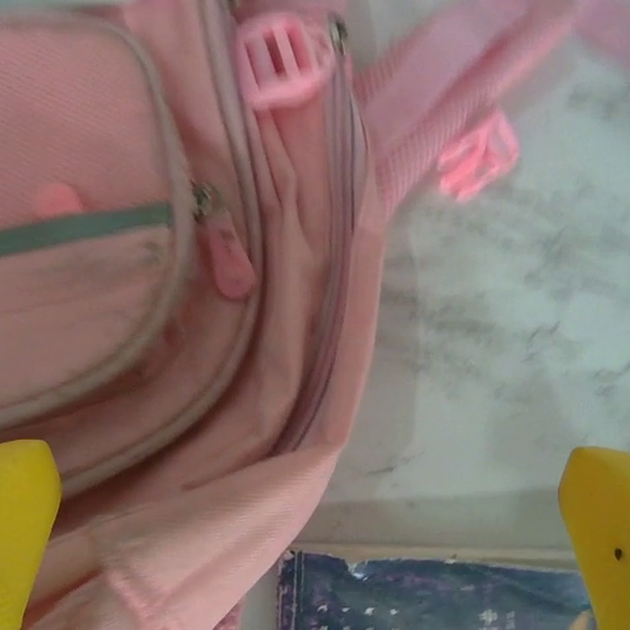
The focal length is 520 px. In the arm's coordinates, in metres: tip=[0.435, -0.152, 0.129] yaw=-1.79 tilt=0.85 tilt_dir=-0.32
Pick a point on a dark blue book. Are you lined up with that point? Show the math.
Dark blue book: pixel (327, 593)
Where the gripper would land, going straight down: (293, 476)
Offset right in the image ~ 0.017 m
Offset up in the image ~ -0.037 m
Image right, in the arm's axes = (cos(yaw), sin(yaw)) = (cos(-1.79), sin(-1.79)) = (-0.217, -0.976)
Image up, in the arm's axes = (-sin(yaw), cos(yaw)) = (0.976, -0.217)
Move = offset right * image right + offset up * image up = 0.017 * (-0.217, -0.976) + (-0.037) * (0.976, -0.217) = (-0.040, -0.009) m
New position = tip + move = (0.435, -0.152) + (-0.040, -0.009) = (0.395, -0.161) m
Length of the move = sqrt((-0.040)**2 + (-0.009)**2) = 0.041 m
Lined up (within 0.02 m)? 0.041 >= 0.02, so no
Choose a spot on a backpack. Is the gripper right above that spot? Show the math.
Backpack: pixel (143, 193)
Where the gripper would land, going straight down: (293, 476)
Offset right in the image ~ -0.049 m
Offset up in the image ~ 0.086 m
Image right, in the arm's axes = (cos(yaw), sin(yaw)) = (cos(-1.79), sin(-1.79)) = (-0.217, -0.976)
Image up, in the arm's axes = (-sin(yaw), cos(yaw)) = (0.976, -0.217)
Move = offset right * image right + offset up * image up = -0.049 * (-0.217, -0.976) + 0.086 * (0.976, -0.217) = (0.095, 0.029) m
New position = tip + move = (0.435, -0.152) + (0.095, 0.029) = (0.530, -0.123) m
Length of the move = sqrt(0.095**2 + 0.029**2) = 0.099 m
Lined up (within 0.02 m)? 0.099 >= 0.02, so no
